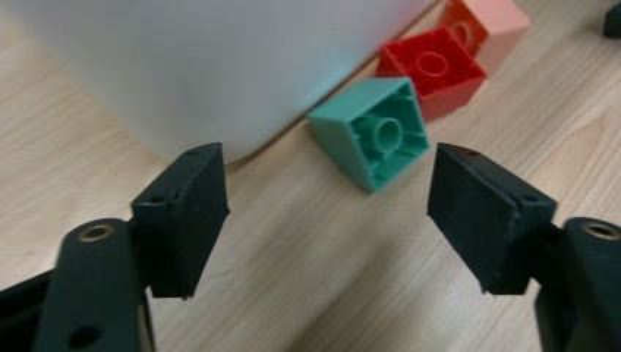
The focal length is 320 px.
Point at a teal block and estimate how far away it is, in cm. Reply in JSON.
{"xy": [368, 126], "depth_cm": 11.7}
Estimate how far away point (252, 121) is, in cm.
10.9
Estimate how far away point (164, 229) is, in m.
0.070
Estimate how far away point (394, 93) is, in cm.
11.9
